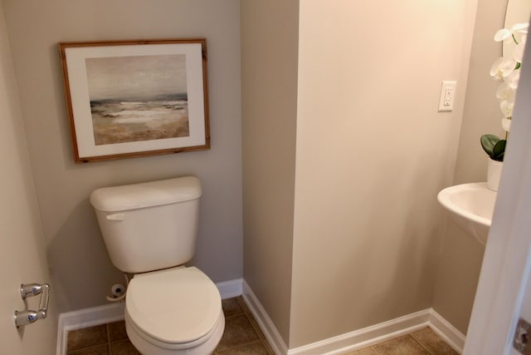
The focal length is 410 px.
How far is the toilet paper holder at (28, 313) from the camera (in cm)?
110.2
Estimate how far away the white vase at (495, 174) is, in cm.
158.2
